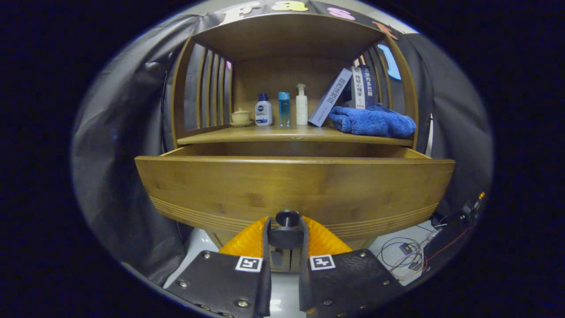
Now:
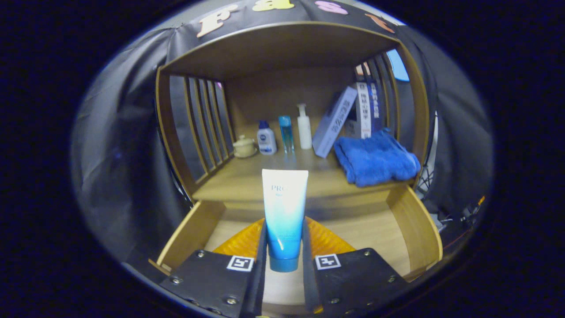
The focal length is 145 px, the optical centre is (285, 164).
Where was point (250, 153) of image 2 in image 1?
[245, 122]
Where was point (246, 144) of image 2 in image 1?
[243, 112]
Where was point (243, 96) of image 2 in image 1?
[248, 76]
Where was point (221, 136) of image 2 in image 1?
[221, 105]
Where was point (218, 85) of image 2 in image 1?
[228, 64]
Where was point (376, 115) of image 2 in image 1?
[369, 94]
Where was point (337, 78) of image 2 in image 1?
[336, 68]
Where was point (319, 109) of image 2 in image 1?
[317, 94]
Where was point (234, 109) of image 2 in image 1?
[237, 85]
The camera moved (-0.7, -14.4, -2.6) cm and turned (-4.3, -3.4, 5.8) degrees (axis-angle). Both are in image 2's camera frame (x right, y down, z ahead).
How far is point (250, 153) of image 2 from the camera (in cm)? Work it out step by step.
Same point in image 1: (245, 122)
Lens distortion: too large to triangulate
Depth: about 50.3 cm
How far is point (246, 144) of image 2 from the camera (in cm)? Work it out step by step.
Same point in image 1: (243, 112)
Lens distortion: too large to triangulate
Depth: about 48.6 cm
